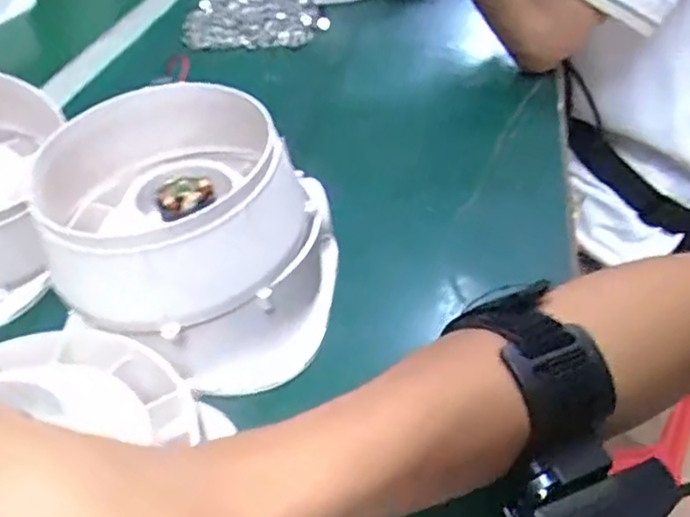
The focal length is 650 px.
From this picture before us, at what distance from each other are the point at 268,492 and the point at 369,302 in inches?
17.61

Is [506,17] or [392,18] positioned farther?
[392,18]

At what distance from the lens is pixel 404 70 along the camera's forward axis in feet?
1.85

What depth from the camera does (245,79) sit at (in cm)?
58.8

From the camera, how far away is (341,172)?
558mm

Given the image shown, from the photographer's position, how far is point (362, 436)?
0.615 feet

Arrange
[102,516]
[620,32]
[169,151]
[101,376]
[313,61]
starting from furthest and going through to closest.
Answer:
[313,61] → [620,32] → [169,151] → [101,376] → [102,516]

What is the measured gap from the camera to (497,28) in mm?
546

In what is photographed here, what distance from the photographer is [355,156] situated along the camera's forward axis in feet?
1.80

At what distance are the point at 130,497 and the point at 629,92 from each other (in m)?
0.55

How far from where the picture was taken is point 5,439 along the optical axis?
0.398ft

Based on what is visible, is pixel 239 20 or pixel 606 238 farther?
pixel 606 238

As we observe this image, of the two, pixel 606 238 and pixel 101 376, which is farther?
pixel 606 238

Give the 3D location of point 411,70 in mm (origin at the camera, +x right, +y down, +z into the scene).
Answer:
(58, -164, 562)

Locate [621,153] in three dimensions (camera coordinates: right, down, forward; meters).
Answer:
(0.273, -0.104, 0.639)

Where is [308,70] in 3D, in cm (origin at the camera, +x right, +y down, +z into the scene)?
(-3.3, -17.2, 58.7)

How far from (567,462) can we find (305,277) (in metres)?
0.16

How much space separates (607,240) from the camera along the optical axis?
68.4cm

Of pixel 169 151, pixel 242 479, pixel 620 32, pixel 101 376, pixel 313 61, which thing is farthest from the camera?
pixel 313 61

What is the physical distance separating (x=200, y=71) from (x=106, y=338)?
0.39m

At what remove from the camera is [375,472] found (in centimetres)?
17.9

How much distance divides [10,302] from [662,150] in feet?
1.87
